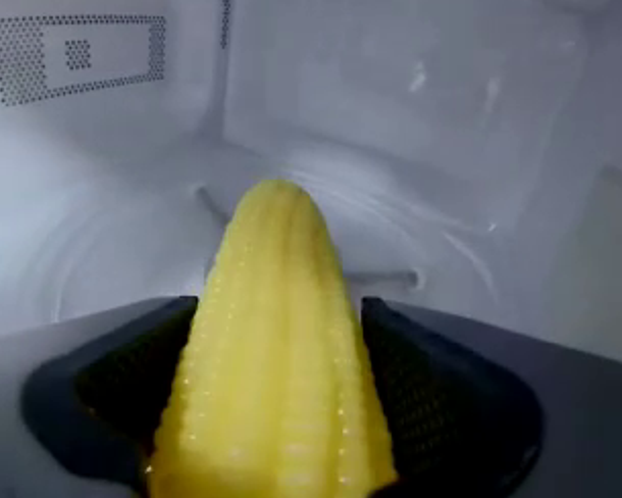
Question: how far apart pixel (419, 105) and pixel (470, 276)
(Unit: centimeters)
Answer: 12 cm

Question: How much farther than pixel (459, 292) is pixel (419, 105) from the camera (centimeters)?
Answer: 3 cm

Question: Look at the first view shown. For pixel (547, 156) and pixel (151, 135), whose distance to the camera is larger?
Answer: pixel (151, 135)

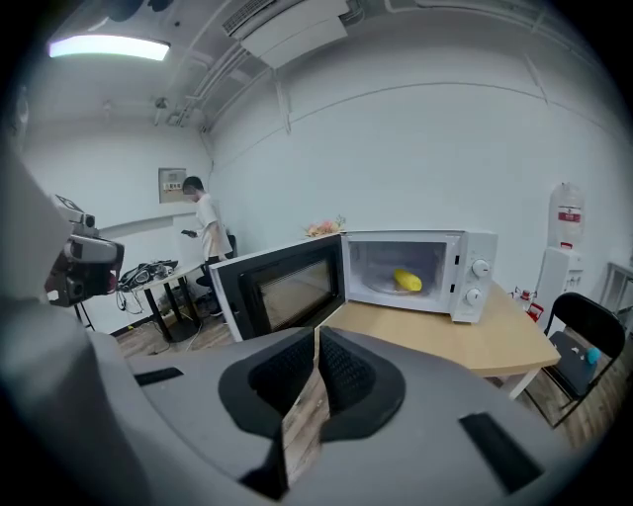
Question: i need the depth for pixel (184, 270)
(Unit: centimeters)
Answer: 122 cm

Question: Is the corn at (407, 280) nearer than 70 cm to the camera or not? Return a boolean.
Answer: true

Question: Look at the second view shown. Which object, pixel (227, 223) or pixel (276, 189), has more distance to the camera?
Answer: pixel (227, 223)

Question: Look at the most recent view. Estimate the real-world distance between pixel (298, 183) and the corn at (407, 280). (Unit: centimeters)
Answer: 131 cm

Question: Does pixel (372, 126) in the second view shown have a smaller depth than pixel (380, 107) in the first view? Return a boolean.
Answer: false

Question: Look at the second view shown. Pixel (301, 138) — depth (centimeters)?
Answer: 124 cm

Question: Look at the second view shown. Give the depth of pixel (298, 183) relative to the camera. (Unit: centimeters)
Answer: 137 cm

